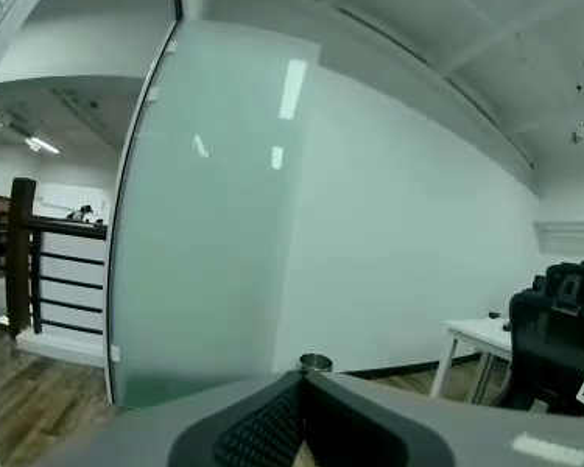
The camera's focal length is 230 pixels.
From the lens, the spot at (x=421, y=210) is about 190 centimeters away.
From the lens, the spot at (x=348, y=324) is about 165 centimeters away.
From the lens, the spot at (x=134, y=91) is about 165 centimeters away.
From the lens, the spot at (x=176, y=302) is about 107 centimeters away.
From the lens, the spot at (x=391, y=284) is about 178 centimeters away.
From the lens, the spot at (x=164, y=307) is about 106 centimeters away.
